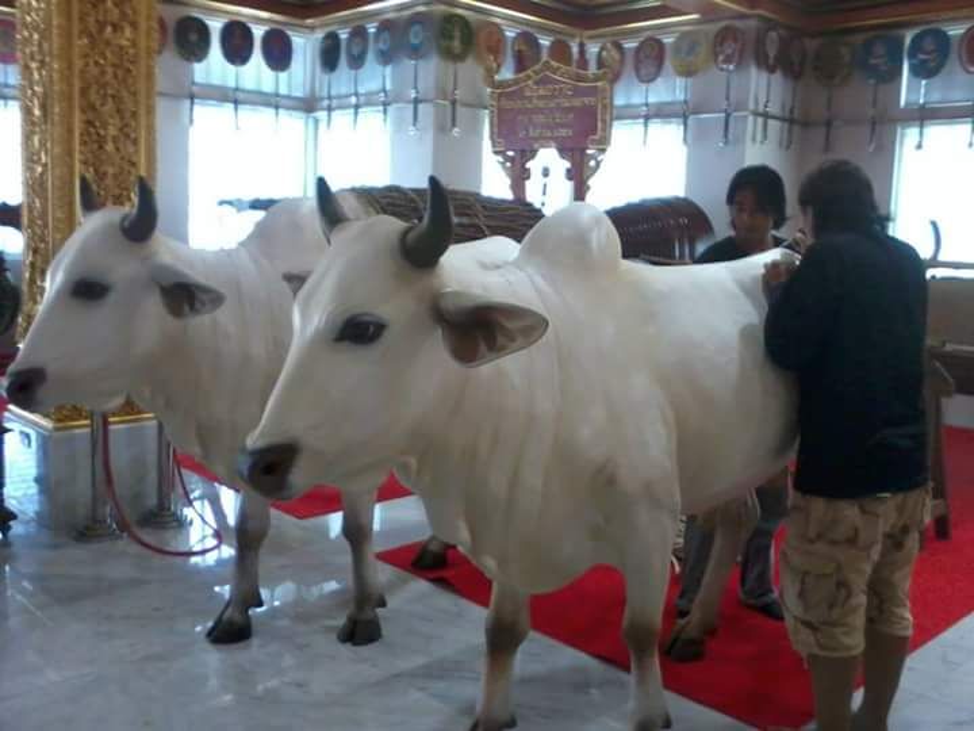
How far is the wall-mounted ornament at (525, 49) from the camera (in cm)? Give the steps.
Edge pixels: (522, 30), (522, 72)
Actual size ≈ 37.4 cm
Apparent size = 72 - 30 = 42 px
Focal length ≈ 1010 px
Depth = focal length × actual size / apparent size = 1010 × 37.4 / 42 = 899.4 cm
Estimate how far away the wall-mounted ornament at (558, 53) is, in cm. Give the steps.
Edge pixels: (560, 38), (560, 64)
Actual size ≈ 24.2 cm
Apparent size = 64 - 38 = 26 px
Depth = focal length × actual size / apparent size = 1010 × 24.2 / 26 = 940.1 cm
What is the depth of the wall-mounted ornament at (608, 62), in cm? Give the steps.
Edge pixels: (614, 40), (614, 84)
Actual size ≈ 39.7 cm
Apparent size = 84 - 40 = 44 px
Depth = focal length × actual size / apparent size = 1010 × 39.7 / 44 = 911.3 cm
